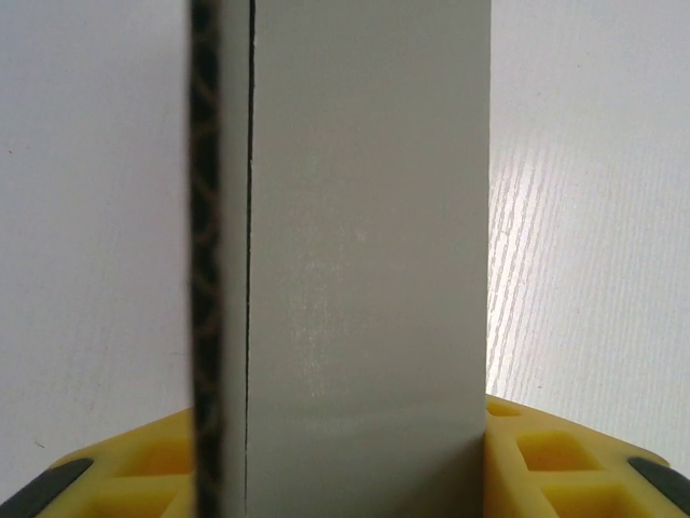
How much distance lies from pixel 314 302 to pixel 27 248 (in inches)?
5.39

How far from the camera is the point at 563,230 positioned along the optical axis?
0.606ft

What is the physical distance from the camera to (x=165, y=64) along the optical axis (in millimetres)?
160

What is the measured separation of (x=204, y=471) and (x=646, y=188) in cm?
21.6

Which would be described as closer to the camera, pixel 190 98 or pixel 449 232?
pixel 449 232

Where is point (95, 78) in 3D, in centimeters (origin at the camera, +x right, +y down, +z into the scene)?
(-9.2, -6.7, 15.5)

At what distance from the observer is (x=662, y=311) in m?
0.191

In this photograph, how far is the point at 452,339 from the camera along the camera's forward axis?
0.228 ft

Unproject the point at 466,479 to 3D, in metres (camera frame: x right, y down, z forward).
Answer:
(0.021, 0.036, 0.069)

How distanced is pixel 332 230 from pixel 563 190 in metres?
0.157

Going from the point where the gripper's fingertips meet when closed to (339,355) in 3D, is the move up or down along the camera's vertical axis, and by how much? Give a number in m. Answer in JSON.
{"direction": "up", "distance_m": 0.020}

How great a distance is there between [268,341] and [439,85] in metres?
0.049

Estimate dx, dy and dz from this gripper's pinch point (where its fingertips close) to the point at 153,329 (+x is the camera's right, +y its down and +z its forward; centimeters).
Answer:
(-7.1, -0.9, 6.2)

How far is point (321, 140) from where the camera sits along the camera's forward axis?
0.217ft

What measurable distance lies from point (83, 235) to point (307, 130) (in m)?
0.125

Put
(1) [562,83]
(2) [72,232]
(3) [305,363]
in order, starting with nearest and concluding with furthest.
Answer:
(3) [305,363]
(2) [72,232]
(1) [562,83]

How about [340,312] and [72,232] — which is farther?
[72,232]

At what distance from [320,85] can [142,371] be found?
0.131 m

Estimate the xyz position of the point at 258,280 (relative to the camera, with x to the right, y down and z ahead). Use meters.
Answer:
(-0.013, 0.003, 0.064)

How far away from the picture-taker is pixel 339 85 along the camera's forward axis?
0.067m

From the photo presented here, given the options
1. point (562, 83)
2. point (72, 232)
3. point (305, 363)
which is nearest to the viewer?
point (305, 363)

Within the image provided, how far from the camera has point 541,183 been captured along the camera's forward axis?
184mm

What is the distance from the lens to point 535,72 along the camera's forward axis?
185mm

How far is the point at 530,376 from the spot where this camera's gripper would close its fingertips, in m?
0.118

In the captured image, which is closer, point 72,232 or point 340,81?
point 340,81

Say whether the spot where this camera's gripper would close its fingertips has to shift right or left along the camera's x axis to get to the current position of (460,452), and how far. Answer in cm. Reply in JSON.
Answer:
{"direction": "right", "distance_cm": 1.8}

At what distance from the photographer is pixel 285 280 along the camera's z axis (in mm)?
65
